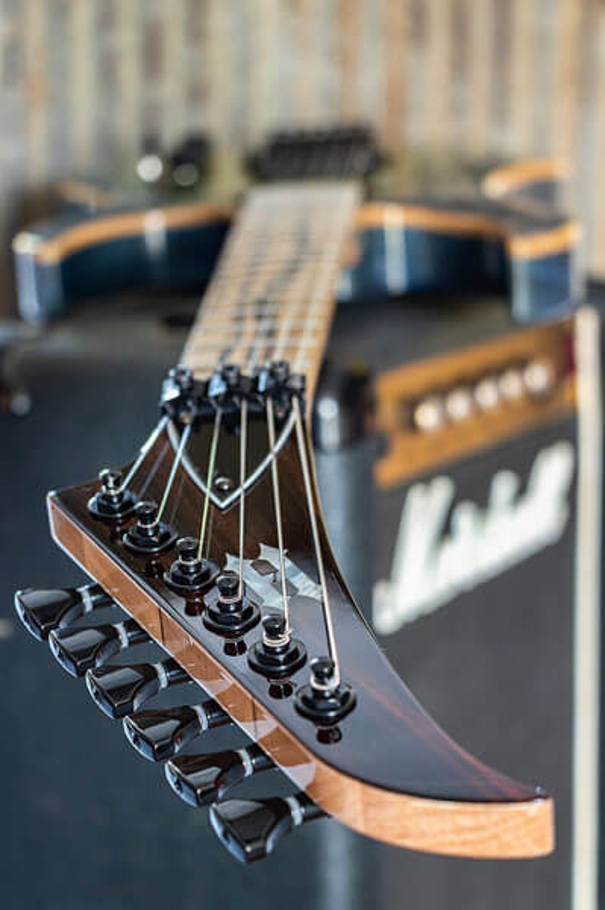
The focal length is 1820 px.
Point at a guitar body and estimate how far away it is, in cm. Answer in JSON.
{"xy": [382, 260], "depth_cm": 98.2}
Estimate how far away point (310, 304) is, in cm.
80.4
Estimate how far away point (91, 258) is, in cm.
97.2
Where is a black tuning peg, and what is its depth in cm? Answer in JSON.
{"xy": [260, 822], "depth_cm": 53.7}
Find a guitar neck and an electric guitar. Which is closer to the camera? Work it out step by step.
Guitar neck: at (276, 281), depth ≈ 84.2 cm
Electric guitar: at (264, 574), depth ≈ 60.5 cm
Comparison: 60.5 < 84.2
Answer: electric guitar
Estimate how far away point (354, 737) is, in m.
0.545
